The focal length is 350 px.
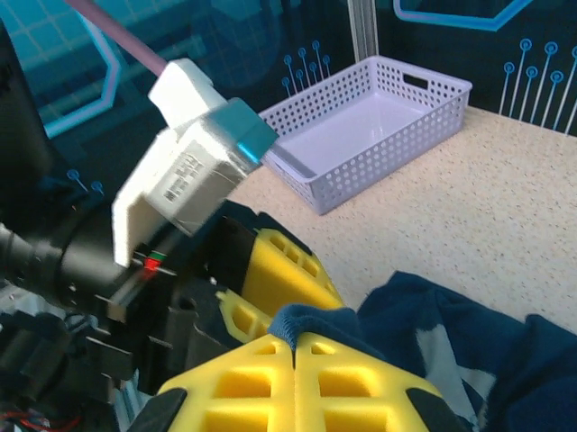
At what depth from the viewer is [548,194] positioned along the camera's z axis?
479mm

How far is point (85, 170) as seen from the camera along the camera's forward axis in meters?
0.61

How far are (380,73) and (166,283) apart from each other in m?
0.72

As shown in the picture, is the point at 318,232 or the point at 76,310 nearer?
the point at 76,310

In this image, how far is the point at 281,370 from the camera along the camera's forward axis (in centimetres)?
7.0

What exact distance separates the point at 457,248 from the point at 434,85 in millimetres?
335

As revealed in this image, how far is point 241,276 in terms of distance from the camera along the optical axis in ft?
0.63

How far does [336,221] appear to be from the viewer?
543 mm

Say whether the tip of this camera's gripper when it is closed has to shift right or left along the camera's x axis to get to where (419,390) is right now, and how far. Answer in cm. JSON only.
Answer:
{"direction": "right", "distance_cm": 2.2}

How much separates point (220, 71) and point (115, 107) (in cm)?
19.8

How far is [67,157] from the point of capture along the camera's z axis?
1.932 ft

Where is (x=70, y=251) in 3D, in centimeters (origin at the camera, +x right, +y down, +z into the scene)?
(-9.7, 1.4, 15.5)

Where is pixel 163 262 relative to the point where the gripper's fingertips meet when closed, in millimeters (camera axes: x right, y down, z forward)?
(-53, -17, 51)

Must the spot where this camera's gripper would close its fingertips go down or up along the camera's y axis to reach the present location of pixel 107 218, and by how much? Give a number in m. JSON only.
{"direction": "up", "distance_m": 0.035}

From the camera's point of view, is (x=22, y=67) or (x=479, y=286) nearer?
(x=479, y=286)

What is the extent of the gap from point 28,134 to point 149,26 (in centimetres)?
52.3

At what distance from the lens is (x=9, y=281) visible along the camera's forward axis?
163mm

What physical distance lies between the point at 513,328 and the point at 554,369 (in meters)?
0.04

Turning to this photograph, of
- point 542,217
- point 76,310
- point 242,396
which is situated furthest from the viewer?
point 542,217

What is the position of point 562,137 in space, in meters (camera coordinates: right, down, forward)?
(0.427, -0.130, 0.548)

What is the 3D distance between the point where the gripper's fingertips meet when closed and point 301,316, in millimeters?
9

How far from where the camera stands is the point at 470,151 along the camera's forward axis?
0.58 metres

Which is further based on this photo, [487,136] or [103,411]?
[487,136]

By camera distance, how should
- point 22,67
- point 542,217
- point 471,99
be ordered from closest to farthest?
point 542,217 → point 22,67 → point 471,99

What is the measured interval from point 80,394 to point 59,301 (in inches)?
12.67

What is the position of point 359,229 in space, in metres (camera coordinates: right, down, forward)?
(0.102, 0.014, 0.521)

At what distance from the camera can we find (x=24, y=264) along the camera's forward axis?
158 mm
